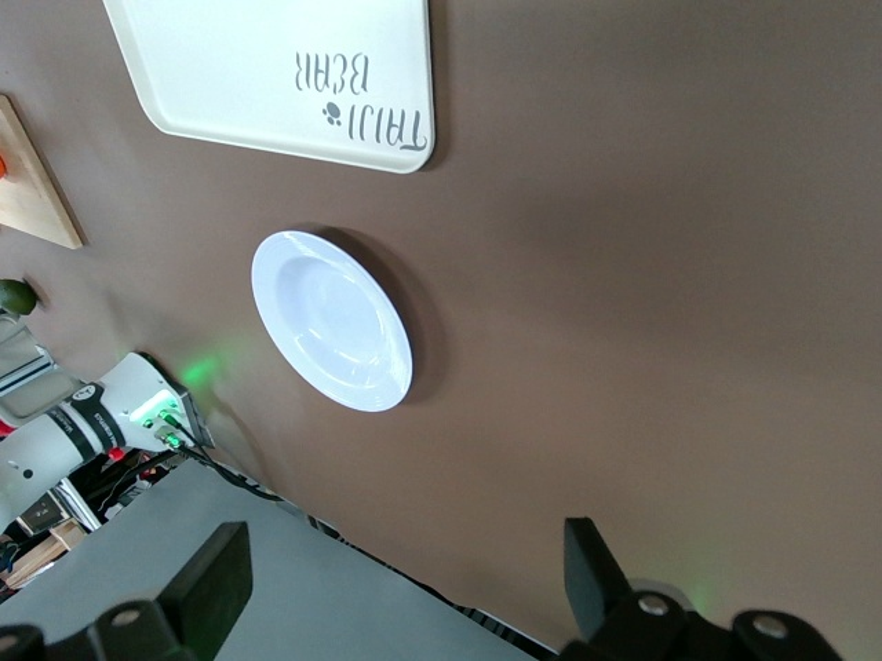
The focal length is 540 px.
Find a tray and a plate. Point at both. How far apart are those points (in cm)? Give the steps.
Tray: at (276, 69), depth ≈ 45.8 cm
Plate: at (331, 321), depth ≈ 60.1 cm
Gap across the image ≈ 21.6 cm
Depth gap = 60.1 - 45.8 = 14.3 cm
Distance = √(gap across the image² + depth gap²) = √(21.6² + 14.3²) = 25.9 cm
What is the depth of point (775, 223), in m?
0.308
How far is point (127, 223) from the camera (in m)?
0.769
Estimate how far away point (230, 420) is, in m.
0.950
